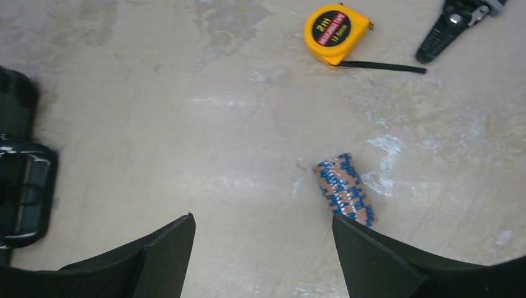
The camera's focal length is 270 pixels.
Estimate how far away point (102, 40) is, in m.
0.381
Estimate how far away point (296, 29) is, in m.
0.306
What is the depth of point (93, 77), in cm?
37.7
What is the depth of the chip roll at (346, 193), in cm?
24.2
